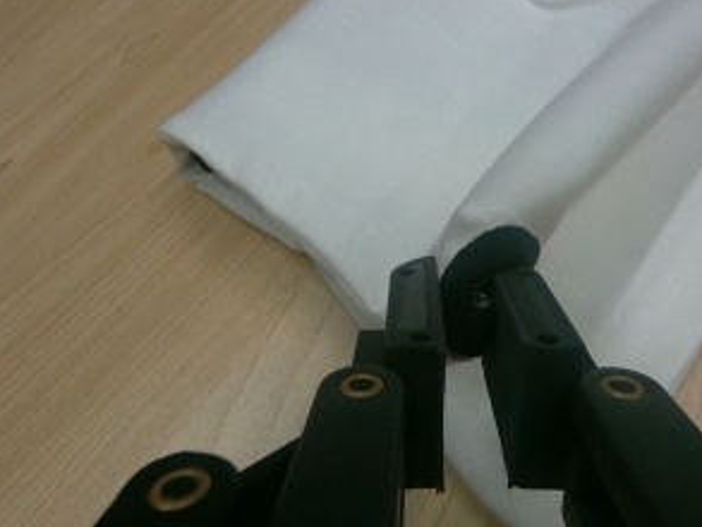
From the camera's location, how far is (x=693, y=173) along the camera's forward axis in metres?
0.150

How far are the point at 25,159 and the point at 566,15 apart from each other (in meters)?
0.223

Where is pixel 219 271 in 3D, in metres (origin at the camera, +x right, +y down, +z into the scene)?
(-0.043, 0.003, 0.177)

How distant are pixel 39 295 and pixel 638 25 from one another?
227 millimetres

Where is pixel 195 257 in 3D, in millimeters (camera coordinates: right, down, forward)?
(-52, -2, 182)

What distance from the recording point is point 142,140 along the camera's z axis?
8.53 inches

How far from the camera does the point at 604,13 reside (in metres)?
0.182

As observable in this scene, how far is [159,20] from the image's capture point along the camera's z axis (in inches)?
10.09

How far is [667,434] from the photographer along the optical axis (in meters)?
0.056

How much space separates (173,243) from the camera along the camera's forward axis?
0.614 feet

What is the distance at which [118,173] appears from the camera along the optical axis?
21.0 centimetres

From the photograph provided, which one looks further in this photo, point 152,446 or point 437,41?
point 437,41

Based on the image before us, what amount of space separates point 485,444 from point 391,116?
0.343 ft

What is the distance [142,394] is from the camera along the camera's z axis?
0.162 m

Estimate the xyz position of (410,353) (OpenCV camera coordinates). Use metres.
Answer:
(0.009, 0.013, 0.074)

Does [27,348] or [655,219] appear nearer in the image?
[655,219]

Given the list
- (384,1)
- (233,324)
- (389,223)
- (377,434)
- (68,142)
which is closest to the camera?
(377,434)

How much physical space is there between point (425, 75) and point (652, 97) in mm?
73

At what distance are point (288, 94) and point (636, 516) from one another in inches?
6.06

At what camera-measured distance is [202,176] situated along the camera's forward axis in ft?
0.630

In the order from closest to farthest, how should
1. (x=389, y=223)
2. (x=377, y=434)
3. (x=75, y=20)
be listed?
(x=377, y=434)
(x=389, y=223)
(x=75, y=20)

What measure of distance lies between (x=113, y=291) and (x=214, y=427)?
0.064 metres

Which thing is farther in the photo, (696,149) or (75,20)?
(75,20)
